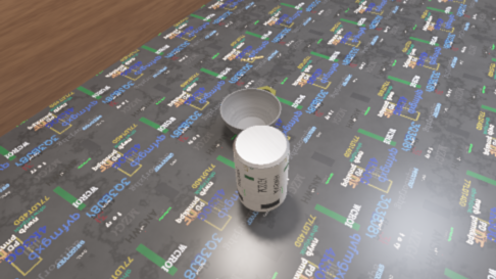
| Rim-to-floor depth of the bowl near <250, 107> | 5 centimetres |
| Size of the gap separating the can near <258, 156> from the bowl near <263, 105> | 4 centimetres |
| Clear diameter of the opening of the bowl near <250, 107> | 10 centimetres |
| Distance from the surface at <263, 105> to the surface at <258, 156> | 21 centimetres |
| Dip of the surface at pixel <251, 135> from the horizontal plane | 1° |
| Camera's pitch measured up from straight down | 42° |
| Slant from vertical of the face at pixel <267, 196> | 0° |
